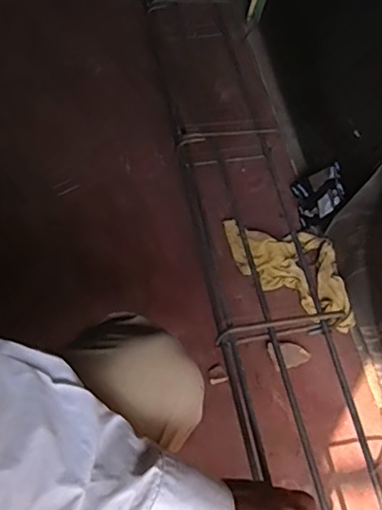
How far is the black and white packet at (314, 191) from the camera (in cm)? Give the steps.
Endpoints: (301, 176), (317, 226)
Real span ≈ 9.5 cm
Span in the image = √((317 − 301)² + (226 − 176)²) = 52 px
Focal length ≈ 520 px
Distance from the camera = focal length × real span ÷ span in the image = 520 × 9.5 ÷ 52 = 95.0 cm
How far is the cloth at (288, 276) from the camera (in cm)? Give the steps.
Endpoints: (223, 222), (354, 325)
Real span ≈ 28.9 cm
Span in the image = √((354 − 223)² + (325 − 222)²) = 167 px
Distance from the camera = focal length × real span ÷ span in the image = 520 × 28.9 ÷ 167 = 90.0 cm
